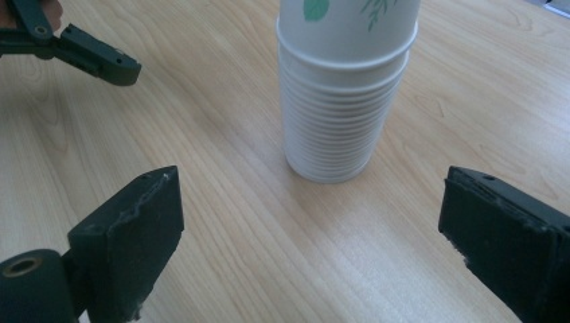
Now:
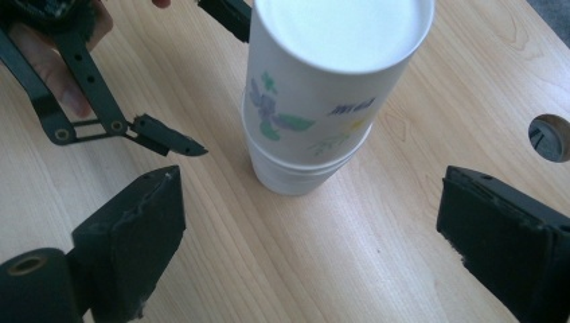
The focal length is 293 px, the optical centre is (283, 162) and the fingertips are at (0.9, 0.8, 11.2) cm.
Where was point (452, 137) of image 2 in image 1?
[493, 107]
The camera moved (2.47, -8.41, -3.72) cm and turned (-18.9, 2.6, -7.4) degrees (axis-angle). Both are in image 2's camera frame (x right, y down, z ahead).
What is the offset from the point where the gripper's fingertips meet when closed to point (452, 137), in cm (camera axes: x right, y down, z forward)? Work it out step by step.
Same point in image 1: (493, 107)
Lens distortion: small
With the camera's turn undone = (493, 107) rotated by (18.9, -2.6, 7.4) degrees = (507, 31)
Parallax in y = 31 - 137 = -106 px
Pixels from centre = 31 - 162 = -131 px
Depth = (focal length * move down - pixels from centre * move ahead) / parallax = (293 * (-8.41) - (-131) * (-3.72)) / (-106) = (-2464.13 - 487.32) / (-106) = -2951.45 / (-106) = 27.8 cm
Right of the camera ≈ 16.2 cm
Down from the camera ≈ -2.3 cm
Offset = (right, down, depth) - fingertips = (16.2, -2.3, 27.8) - (0.9, 0.8, 11.2) = (15.3, -3.1, 16.6) cm
Between the fingers? no
